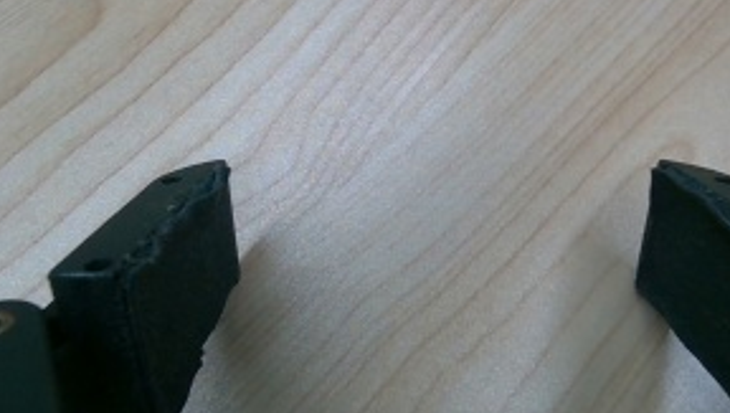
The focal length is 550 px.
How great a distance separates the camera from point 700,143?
0.112 meters

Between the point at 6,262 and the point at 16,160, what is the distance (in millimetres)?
22

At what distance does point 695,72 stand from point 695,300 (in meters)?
0.066

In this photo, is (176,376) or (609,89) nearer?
(176,376)

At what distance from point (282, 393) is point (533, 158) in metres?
0.067

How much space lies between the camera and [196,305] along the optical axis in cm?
7.8

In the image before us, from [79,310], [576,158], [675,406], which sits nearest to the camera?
[79,310]

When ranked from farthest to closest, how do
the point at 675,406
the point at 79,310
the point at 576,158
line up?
the point at 576,158 > the point at 675,406 > the point at 79,310

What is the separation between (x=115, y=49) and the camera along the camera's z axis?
0.130 metres

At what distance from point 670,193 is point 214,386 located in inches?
3.26

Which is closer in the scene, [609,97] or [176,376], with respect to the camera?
[176,376]

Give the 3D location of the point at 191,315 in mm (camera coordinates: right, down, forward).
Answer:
(-24, 15, 77)

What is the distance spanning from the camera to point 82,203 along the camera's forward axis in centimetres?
11.4

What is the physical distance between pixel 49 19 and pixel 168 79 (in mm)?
36

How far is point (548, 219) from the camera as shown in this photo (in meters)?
0.107

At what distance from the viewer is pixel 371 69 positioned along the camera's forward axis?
124mm

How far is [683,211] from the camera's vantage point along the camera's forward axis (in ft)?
0.264

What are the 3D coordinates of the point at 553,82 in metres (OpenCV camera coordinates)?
(0.042, -0.028, 0.120)

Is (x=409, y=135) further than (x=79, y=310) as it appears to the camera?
Yes

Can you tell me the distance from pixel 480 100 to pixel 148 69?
0.245 feet

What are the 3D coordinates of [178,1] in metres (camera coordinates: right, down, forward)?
(-0.044, -0.049, 0.135)

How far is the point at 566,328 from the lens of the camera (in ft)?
0.323

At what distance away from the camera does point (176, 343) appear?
0.073 meters
